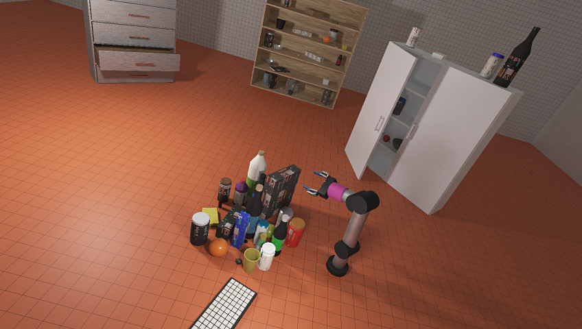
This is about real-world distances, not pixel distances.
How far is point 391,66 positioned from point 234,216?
1.352 meters

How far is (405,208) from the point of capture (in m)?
2.009

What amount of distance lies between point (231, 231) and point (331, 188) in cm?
50.7

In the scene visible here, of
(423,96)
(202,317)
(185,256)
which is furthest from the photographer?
(423,96)

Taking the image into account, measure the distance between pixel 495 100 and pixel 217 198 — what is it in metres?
1.574

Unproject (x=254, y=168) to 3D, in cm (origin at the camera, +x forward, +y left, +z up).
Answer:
(155.1, 18.8, -1.9)

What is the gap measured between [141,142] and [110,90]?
747 millimetres

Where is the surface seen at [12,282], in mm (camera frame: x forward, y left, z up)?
(1039, 958, -406)

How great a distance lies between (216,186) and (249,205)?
429mm

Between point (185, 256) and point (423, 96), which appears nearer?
point (185, 256)

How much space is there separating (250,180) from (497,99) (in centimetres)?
137.1

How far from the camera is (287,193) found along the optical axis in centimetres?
161.6

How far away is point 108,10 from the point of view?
6.914 ft

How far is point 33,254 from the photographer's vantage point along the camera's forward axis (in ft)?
3.728

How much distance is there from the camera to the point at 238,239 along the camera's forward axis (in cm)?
136.5

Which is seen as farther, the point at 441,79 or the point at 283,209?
the point at 441,79

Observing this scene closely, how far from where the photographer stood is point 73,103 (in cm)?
203.5

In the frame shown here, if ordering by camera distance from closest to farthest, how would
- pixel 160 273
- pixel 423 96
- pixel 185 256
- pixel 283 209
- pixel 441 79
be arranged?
pixel 160 273, pixel 185 256, pixel 283 209, pixel 441 79, pixel 423 96

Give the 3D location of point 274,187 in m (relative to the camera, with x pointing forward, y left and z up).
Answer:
(1.466, 0.078, -0.111)

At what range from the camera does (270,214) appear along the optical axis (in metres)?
1.596

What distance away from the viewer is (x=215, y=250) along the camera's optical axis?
1.291 meters

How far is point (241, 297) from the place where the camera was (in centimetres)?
118.7
